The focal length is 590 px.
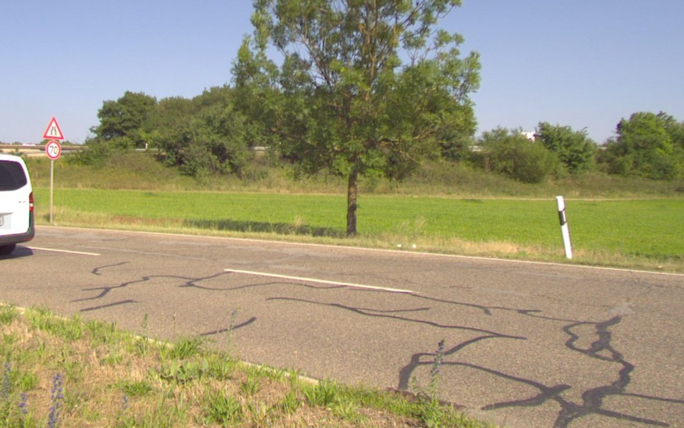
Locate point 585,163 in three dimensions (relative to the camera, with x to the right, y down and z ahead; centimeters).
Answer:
(2639, -557, 6982)

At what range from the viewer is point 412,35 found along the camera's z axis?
13845 mm

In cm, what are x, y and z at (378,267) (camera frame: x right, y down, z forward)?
(53, 79, 941)

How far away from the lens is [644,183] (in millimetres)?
70129

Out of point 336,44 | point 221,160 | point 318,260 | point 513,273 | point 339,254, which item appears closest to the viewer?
point 513,273

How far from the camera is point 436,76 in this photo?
12285 mm

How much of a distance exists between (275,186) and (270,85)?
42389 mm

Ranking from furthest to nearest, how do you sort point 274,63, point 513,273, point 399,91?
1. point 274,63
2. point 399,91
3. point 513,273

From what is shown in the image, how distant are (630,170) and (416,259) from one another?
68948 millimetres

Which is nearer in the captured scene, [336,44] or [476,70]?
[476,70]

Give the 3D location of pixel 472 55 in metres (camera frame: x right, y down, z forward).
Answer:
(2.84, -3.43, 13.39)

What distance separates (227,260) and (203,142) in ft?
165

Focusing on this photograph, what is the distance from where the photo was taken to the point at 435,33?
13.5 meters

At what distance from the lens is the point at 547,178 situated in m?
67.5

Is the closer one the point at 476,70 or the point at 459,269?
the point at 459,269

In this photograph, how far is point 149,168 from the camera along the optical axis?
192 feet

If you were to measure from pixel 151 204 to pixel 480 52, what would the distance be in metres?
23.5

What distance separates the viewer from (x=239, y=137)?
6018cm

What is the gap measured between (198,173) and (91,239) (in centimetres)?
4223

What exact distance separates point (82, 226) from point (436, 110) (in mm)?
10260

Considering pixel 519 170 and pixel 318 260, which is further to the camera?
pixel 519 170

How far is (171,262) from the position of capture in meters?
9.56

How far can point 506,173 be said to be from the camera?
2571 inches
